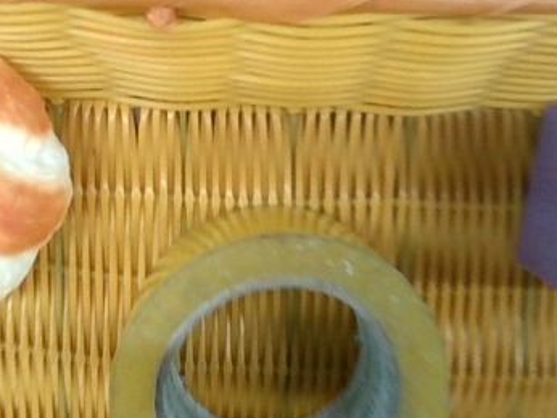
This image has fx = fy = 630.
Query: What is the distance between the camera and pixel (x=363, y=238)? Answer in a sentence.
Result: I'd say 9.8 inches.
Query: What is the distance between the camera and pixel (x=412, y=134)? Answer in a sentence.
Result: I'd say 9.7 inches.
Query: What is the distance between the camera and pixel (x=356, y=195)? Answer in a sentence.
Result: I'd say 9.7 inches.
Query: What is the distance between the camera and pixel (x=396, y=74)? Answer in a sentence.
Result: I'd say 8.5 inches.
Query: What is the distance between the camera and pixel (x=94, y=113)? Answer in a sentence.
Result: I'd say 9.2 inches.
